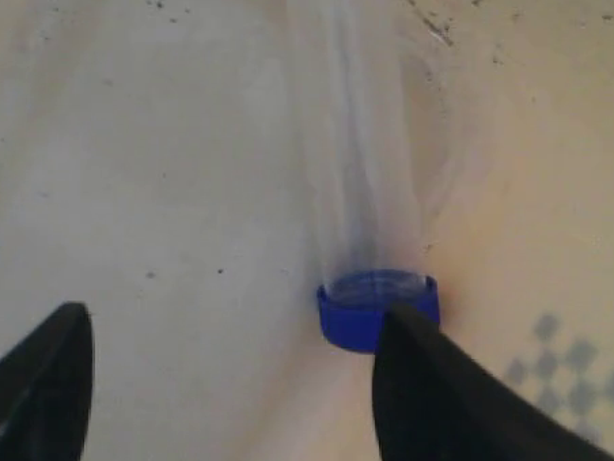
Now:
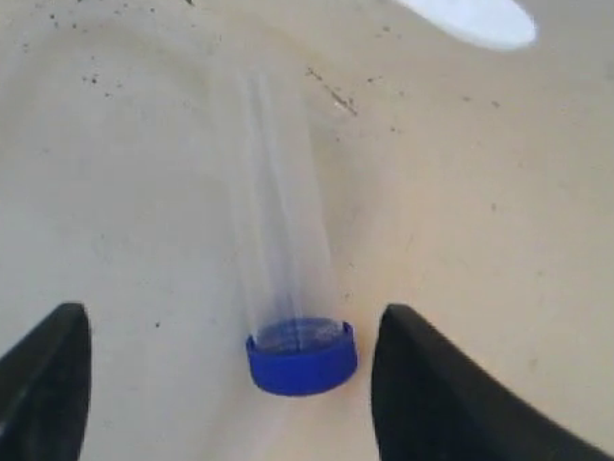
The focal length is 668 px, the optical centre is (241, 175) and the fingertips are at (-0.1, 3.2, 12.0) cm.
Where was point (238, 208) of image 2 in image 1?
[314, 148]
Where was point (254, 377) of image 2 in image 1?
[324, 331]
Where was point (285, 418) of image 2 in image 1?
[355, 377]
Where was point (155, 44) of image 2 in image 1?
out of view
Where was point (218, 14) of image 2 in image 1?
out of view
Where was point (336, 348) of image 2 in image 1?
[419, 304]
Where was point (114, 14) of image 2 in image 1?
out of view
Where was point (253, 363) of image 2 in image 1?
[324, 316]
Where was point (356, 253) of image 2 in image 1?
[444, 200]
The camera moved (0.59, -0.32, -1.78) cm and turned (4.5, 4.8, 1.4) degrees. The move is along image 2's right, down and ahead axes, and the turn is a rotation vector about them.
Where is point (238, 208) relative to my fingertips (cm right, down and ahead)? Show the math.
Match in image 1: (314, 148)
Lens distortion: small
Without the rotation = (314, 148) rotated by (-4.5, -4.8, -1.4) degrees = (258, 199)
Disparity in x = 258 - 238 = 20 px
Pixels from centre = 258 - 241 = 17 px
Depth = (focal length × move right - pixels from centre × move ahead) / disparity = (668 × 0.59 - 17 × (-1.78)) / 20 = (394.12 - (-30.26)) / 20 = 424.38 / 20 = 21.2 cm
Right of the camera = (x - centre x) × depth / focal length = (238 - 241) × 21.2 / 668 = -0.1 cm
Down from the camera = (y - centre y) × depth / focal length = (208 - 175) × 21.2 / 668 = 1.0 cm
From the fingertips = (right, down, depth) - fingertips = (-0.1, 1.0, 21.2) - (-0.1, 3.2, 12.0) = (0.0, -2.2, 9.2) cm
Would the fingertips close on that exact spot? no
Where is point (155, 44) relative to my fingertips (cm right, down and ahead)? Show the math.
Match in image 1: out of view, so can't triangulate
Depth ≈ 21.2 cm
Right of the camera = (x - centre x) × depth / focal length = (155 - 241) × 21.2 / 668 = -2.7 cm
Down from the camera = (y - centre y) × depth / focal length = (44 - 175) × 21.2 / 668 = -4.2 cm
From the fingertips = (right, down, depth) - fingertips = (-2.7, -4.2, 21.2) - (-0.1, 3.2, 12.0) = (-2.6, -7.4, 9.2) cm
Would the fingertips close on that exact spot? no
